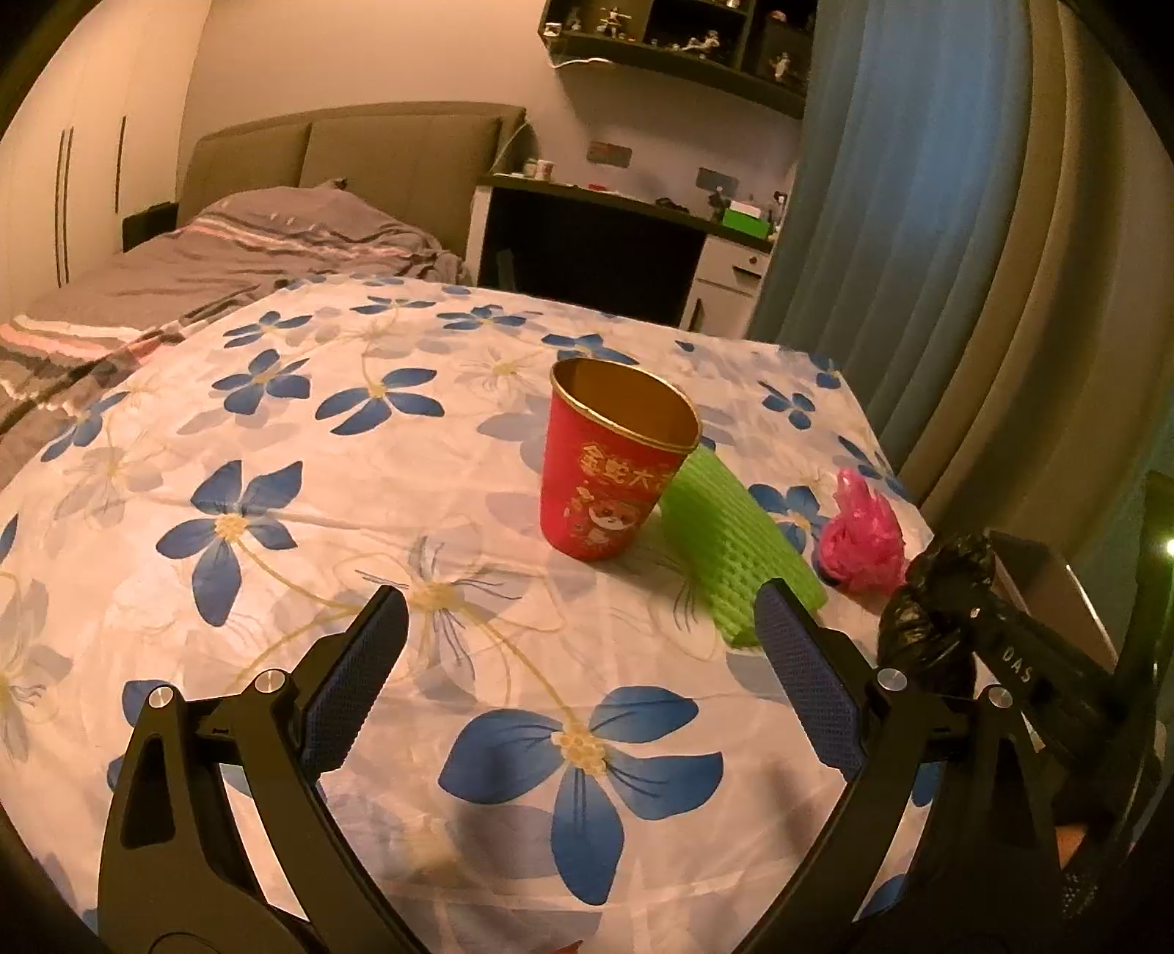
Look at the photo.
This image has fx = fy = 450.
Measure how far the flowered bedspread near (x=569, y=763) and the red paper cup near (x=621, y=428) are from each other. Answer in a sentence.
The distance of the flowered bedspread near (x=569, y=763) from the red paper cup near (x=621, y=428) is about 131 millimeters.
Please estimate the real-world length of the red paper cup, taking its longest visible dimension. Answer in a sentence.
Measured end to end, the red paper cup is approximately 97 millimeters.
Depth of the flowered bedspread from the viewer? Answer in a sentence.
The distance between the lens and the flowered bedspread is 138 millimeters.
